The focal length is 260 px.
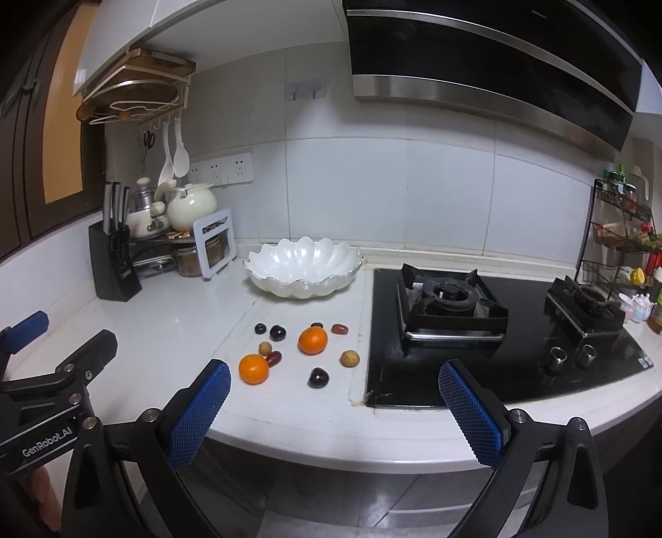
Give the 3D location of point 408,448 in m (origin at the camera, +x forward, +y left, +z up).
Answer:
(0.242, -0.086, -0.192)

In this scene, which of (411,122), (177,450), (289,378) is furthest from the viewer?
(411,122)

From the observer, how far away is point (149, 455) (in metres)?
0.042

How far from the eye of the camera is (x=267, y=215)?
741 millimetres

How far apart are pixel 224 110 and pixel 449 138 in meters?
0.664

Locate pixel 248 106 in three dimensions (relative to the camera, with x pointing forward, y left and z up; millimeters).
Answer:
(587, 255, 521)

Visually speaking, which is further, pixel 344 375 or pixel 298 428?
pixel 344 375

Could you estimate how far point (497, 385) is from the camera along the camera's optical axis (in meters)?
0.307

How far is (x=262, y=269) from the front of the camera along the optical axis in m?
0.633

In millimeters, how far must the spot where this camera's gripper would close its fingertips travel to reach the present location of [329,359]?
275

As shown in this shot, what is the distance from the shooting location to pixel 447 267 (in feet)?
2.298

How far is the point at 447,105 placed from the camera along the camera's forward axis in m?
0.483

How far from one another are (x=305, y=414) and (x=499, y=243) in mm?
713

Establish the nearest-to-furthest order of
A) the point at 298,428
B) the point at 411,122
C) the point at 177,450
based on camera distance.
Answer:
the point at 177,450
the point at 298,428
the point at 411,122

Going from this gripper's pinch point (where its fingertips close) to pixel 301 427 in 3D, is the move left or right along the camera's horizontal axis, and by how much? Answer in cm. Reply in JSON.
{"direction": "left", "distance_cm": 4.3}

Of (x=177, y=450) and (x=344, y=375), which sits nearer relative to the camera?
(x=177, y=450)

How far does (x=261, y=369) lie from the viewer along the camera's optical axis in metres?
0.332

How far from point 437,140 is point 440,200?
0.169 meters

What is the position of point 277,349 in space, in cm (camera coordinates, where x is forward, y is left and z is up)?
(40.9, 9.6, -11.1)

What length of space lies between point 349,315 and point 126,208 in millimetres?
634

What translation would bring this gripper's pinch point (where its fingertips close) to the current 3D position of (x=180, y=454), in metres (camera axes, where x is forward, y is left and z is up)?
(-0.073, 0.050, -0.017)

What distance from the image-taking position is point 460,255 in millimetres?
686

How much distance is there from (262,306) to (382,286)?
0.929 feet

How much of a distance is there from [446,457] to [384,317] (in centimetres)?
29.8

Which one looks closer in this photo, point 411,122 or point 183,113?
point 411,122

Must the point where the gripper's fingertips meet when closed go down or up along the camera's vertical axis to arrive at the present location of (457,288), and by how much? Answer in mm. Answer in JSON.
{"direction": "up", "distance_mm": 26}

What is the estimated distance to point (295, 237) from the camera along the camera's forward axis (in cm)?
76.0
